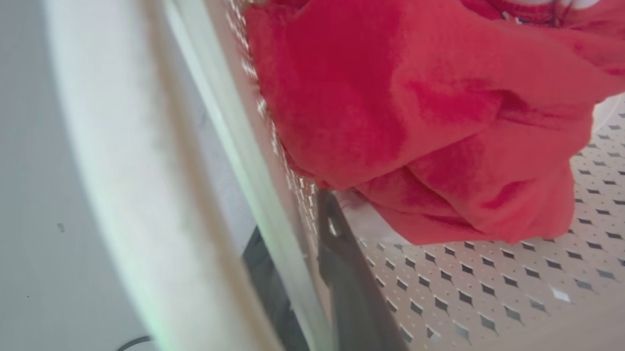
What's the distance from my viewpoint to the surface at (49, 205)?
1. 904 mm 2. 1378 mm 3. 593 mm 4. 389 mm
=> 4
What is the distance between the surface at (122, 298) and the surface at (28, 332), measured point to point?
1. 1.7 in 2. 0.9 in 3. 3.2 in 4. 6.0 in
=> 4
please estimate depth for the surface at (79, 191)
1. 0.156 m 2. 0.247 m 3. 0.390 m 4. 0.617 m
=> 3
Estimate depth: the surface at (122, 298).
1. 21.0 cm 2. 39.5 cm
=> 2
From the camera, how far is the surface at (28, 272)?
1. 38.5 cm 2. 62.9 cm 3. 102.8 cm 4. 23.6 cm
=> 1
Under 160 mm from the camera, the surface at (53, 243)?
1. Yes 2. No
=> 2
